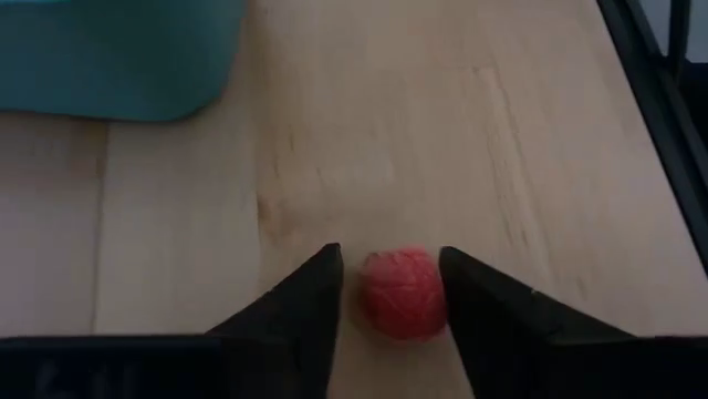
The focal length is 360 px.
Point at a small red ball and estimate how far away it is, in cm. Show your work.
Pixel: (404, 294)
Edge pixels: (394, 249), (408, 339)
Size in the image = √((408 − 394)² + (339 − 249)²) = 91 px
Real size ≈ 2.3 cm
Distance from the camera = focal length × real size ÷ size in the image = 360 × 2.3 ÷ 91 = 9.1 cm
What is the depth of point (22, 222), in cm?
10.2
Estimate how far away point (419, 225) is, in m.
0.12
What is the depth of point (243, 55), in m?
0.13
